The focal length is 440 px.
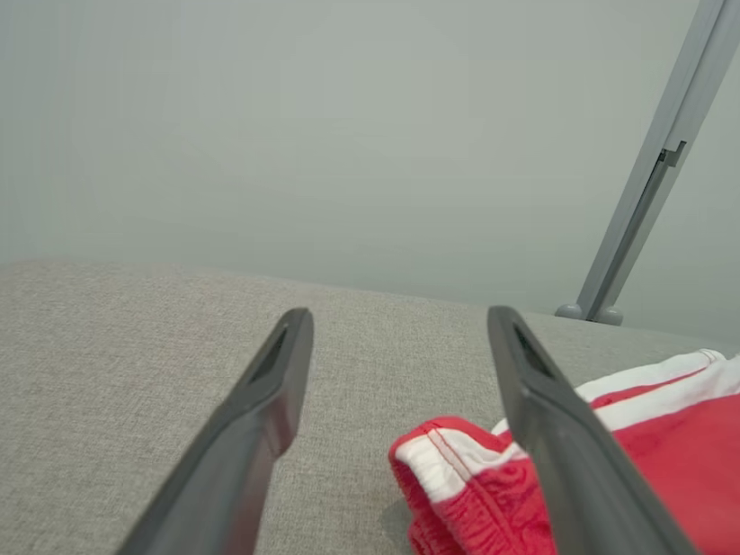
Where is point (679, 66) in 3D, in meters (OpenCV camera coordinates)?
(0.388, -0.268, 0.514)

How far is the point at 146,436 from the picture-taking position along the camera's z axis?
0.211m

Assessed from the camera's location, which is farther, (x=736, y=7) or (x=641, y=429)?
(x=736, y=7)

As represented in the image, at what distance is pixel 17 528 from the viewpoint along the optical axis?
0.553 ft

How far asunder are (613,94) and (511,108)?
0.432 feet

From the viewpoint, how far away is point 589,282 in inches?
25.91

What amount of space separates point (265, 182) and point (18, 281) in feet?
1.111

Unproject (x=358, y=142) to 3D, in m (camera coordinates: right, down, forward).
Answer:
(-0.014, -0.178, 0.588)

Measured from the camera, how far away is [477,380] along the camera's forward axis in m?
0.271

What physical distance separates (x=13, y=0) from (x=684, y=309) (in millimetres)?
1022

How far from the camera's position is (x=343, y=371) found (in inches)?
10.52

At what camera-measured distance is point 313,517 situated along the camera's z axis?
18.1cm

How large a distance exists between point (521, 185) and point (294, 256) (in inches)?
13.57

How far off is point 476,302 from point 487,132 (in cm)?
25.8

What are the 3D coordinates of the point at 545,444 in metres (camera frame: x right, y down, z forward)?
(0.030, 0.028, 0.071)

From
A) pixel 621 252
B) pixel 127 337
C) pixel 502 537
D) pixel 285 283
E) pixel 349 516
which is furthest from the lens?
pixel 621 252

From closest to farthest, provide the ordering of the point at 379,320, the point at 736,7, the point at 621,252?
1. the point at 379,320
2. the point at 736,7
3. the point at 621,252

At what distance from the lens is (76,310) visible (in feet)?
0.993

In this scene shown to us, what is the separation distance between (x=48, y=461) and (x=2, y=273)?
0.697 feet

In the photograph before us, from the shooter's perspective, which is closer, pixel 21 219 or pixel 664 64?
pixel 664 64

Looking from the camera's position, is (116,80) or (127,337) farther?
(116,80)

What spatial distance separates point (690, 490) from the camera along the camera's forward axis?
0.608ft

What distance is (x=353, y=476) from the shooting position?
0.656ft
